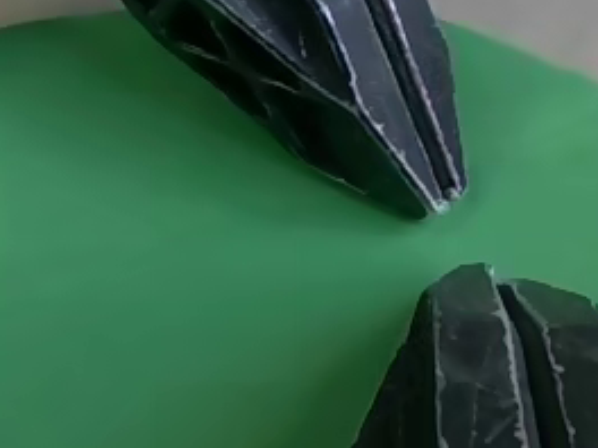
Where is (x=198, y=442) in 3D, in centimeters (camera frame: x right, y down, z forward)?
(-1.0, 2.3, 9.8)

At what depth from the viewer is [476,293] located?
0.291ft

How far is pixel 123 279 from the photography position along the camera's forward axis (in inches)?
4.36

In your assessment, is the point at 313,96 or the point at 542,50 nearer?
the point at 313,96

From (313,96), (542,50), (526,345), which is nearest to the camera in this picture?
(526,345)

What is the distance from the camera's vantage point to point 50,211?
0.12 metres

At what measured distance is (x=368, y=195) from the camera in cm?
11.4

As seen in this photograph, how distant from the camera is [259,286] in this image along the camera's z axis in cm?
10.9

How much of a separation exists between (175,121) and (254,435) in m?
0.05

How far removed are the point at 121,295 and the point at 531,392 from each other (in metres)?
0.06

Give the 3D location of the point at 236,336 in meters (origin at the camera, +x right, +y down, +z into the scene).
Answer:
(-0.007, 0.013, 0.105)

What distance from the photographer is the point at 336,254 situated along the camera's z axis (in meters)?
0.11

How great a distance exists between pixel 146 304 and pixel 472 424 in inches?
2.09

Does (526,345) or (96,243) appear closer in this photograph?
(526,345)

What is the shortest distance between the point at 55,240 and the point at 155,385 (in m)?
0.02

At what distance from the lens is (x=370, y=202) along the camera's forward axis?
0.12 meters

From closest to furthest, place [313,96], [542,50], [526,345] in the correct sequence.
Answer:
1. [526,345]
2. [313,96]
3. [542,50]

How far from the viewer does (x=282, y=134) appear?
0.11 metres

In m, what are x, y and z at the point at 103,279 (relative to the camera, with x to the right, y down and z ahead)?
(-0.023, 0.007, 0.111)

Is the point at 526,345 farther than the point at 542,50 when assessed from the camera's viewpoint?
No

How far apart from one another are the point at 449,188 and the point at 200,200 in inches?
1.27

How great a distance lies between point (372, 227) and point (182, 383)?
3.0cm

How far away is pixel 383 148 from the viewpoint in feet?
0.34
